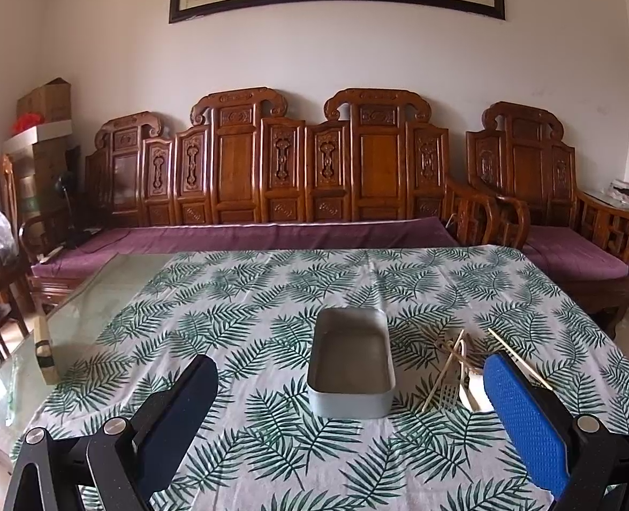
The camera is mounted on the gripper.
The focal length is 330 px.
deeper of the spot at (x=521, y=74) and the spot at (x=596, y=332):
The spot at (x=521, y=74).
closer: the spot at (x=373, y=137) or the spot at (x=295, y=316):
The spot at (x=295, y=316).
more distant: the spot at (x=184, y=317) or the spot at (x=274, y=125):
The spot at (x=274, y=125).
